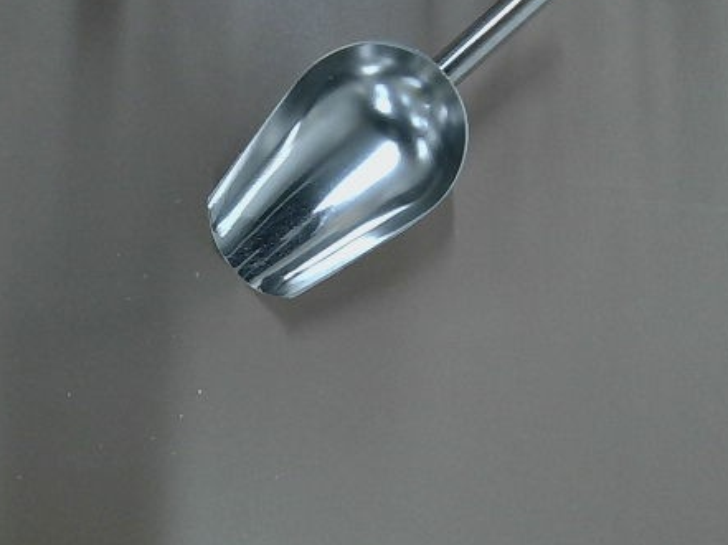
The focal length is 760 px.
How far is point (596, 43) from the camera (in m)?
0.435
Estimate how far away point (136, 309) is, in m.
0.414
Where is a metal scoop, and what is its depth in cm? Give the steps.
Pixel: (342, 172)
Endpoints: (357, 44), (459, 171)
Apparent span = sqrt((459 - 357)^2 + (171 - 44)^2) = 163 px
Actual span ≈ 8.4 cm
Distance from the camera = focal length * actual span / apparent span = 760 * 8.4 / 163 = 39.2 cm
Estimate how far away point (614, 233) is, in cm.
42.3
